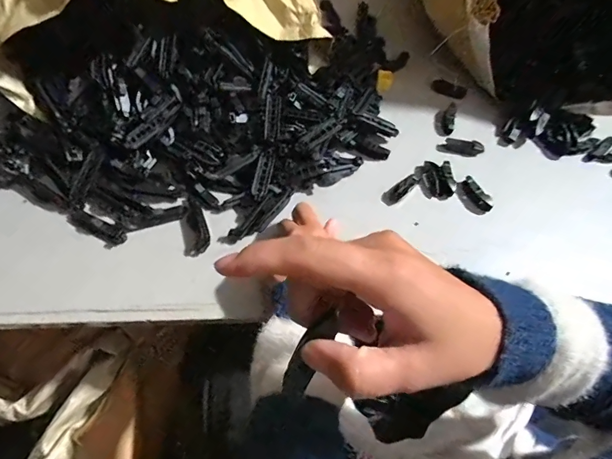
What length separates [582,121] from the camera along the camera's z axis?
22.62 inches

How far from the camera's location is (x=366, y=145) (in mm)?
528

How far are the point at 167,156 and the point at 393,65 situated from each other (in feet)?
1.217

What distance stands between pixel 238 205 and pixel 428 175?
0.249 metres

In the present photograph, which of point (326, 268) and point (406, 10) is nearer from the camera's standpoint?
point (326, 268)

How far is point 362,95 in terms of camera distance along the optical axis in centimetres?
55.4

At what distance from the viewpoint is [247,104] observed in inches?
20.63

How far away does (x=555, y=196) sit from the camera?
0.558 metres

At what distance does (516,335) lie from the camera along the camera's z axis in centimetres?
19.3

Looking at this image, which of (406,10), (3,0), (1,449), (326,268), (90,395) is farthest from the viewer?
(406,10)

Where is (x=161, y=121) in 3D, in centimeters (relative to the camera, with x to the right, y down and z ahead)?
(-18.2, -13.6, 49.3)

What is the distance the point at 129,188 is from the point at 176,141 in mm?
85

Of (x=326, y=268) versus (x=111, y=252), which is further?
(x=111, y=252)

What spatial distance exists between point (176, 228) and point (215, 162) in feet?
0.324

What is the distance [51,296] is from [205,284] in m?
0.158

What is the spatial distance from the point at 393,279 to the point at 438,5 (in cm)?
64.4

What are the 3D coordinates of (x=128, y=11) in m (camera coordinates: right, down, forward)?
(-0.207, -0.255, 0.459)

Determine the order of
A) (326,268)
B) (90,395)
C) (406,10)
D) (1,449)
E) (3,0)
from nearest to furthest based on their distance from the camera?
(326,268) → (3,0) → (90,395) → (1,449) → (406,10)

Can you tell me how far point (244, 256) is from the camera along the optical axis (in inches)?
6.63

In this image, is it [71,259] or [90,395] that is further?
[90,395]

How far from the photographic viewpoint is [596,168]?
1.824 ft

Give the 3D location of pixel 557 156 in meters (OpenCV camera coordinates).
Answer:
(0.357, -0.105, 0.558)

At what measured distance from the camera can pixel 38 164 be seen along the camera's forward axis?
46.6 cm
